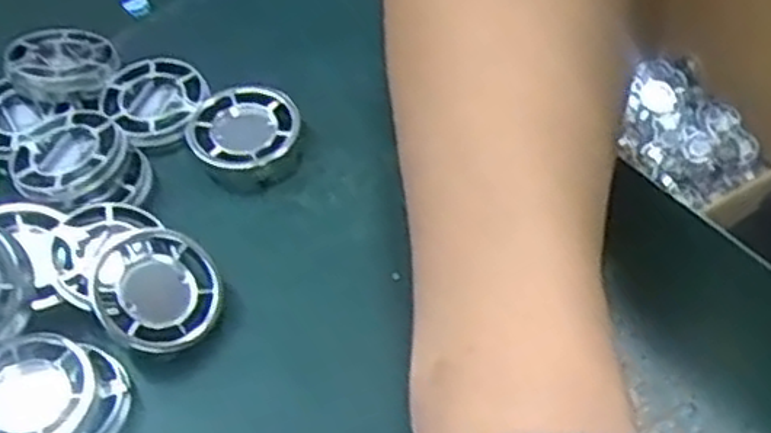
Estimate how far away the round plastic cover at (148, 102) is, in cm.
35.5
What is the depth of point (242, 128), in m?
0.34
